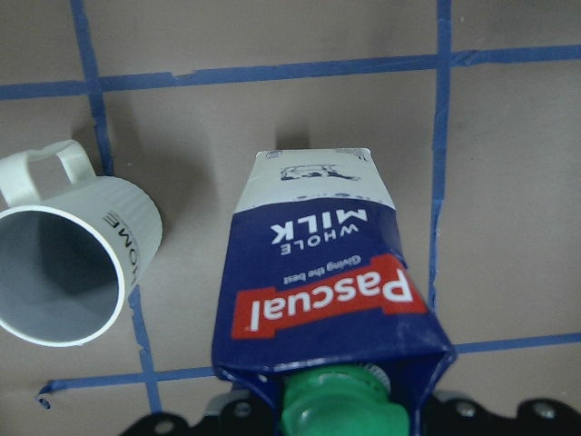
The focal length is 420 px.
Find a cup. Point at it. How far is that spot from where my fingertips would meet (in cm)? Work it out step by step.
Where the fingertips would meet: pixel (323, 370), depth ≈ 16.0 cm
Cup: pixel (79, 244), depth ≈ 31.7 cm
Ahead = object depth - fingertip depth = 31.7 - 16.0 = 15.7 cm
Right of the fingertips ≈ -17.2 cm
Down from the fingertips ≈ -3.8 cm
Straight-line distance = √(ahead² + right² + down²) = √(15.7² + (-17.2)² + (-3.8)²) = 23.6 cm
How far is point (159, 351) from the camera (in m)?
0.355
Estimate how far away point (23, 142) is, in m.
0.300
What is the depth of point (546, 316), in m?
0.365
